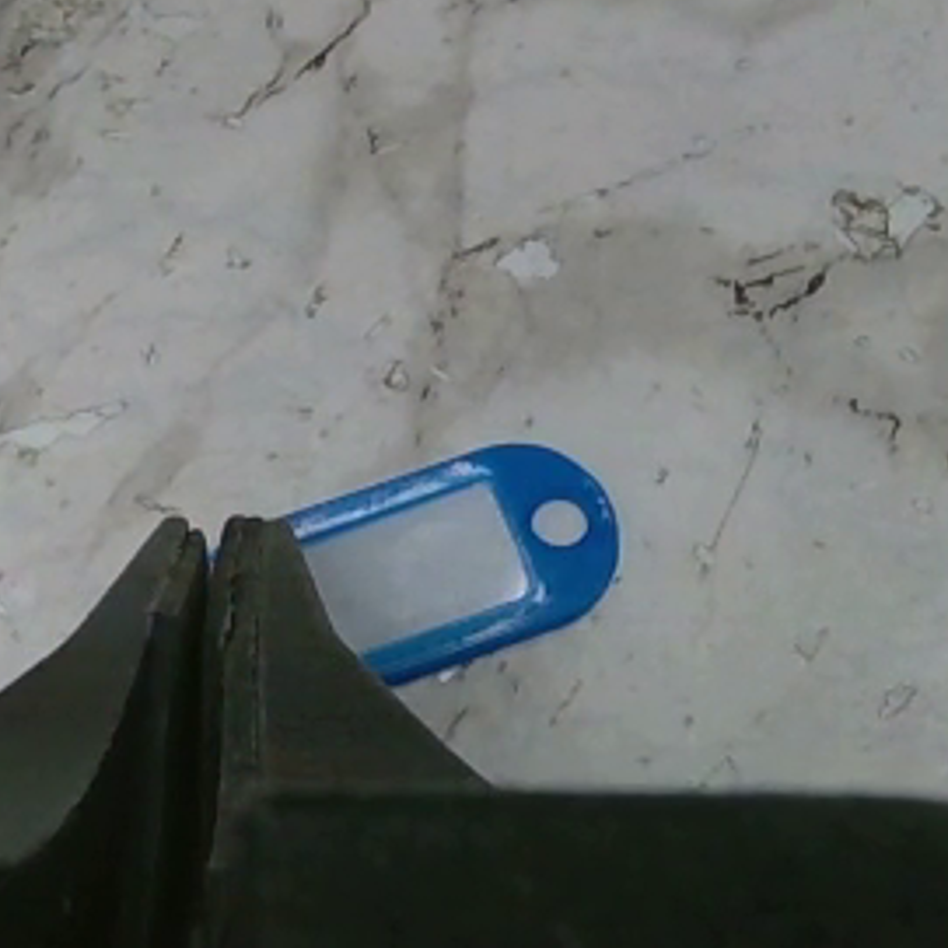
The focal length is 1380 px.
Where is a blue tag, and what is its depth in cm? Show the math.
Location: (456, 557)
Edges: (434, 468), (497, 650)
Span in pixels = sqrt((497 - 434)**2 + (650 - 468)**2) = 193 px
Physical span ~ 2.2 cm
Distance = focal length * physical span / span in pixels = 1380 * 2.2 / 193 = 15.7 cm
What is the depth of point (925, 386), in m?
0.155
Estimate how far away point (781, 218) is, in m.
0.168
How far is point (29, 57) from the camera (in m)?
0.197
